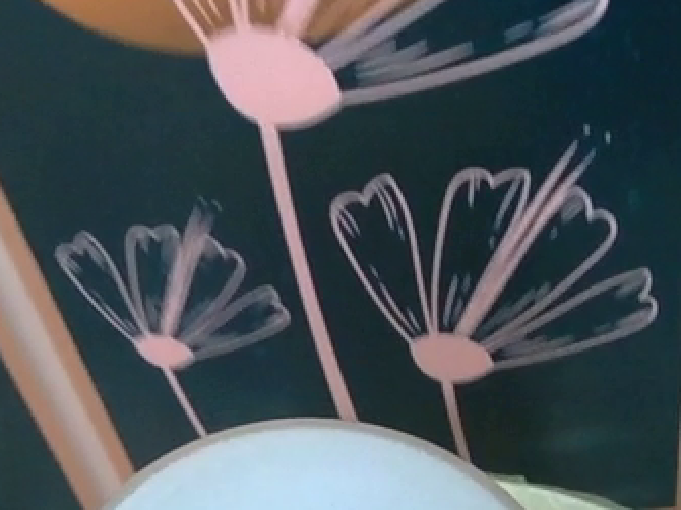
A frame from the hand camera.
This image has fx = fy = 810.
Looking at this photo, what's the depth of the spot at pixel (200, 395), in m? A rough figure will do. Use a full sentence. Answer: From the lens, the spot at pixel (200, 395) is about 0.43 m away.
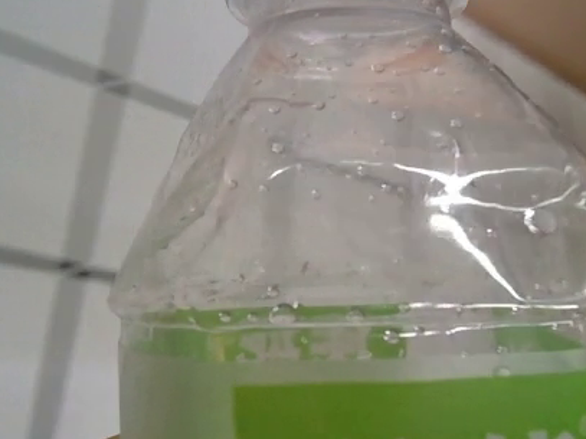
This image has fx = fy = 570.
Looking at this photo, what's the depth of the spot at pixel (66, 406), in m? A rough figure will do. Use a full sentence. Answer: From the lens, the spot at pixel (66, 406) is about 0.24 m away.
